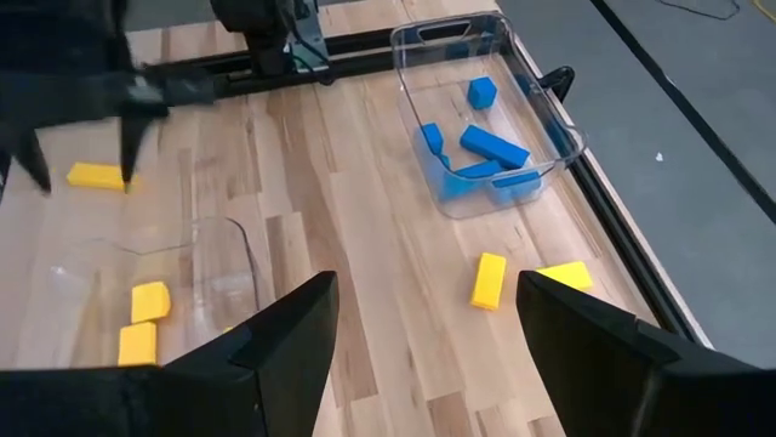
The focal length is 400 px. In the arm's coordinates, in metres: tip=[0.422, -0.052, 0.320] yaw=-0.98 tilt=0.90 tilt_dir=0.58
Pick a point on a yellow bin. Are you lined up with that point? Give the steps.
Yellow bin: pixel (237, 254)
Spot straight below the gripper: (403, 408)
Gap right in the image: about -0.196 m
Gap up in the image: about 0.163 m
Image right, in the arm's axes = (cos(yaw), sin(yaw)) = (cos(-0.98), sin(-0.98)) = (0.557, -0.830)
Image up, in the arm's axes = (-sin(yaw), cos(yaw)) = (0.830, 0.557)
Move = gap right * image right + gap up * image up = -0.196 * (0.557, -0.830) + 0.163 * (0.830, 0.557) = (0.026, 0.253) m
Goal = tip + move = (0.422, -0.052) + (0.026, 0.253) = (0.448, 0.201) m
Length of the move = sqrt(0.026^2 + 0.253^2) = 0.254 m
Lined up (within 0.02 m)? 0.254 >= 0.02, so no
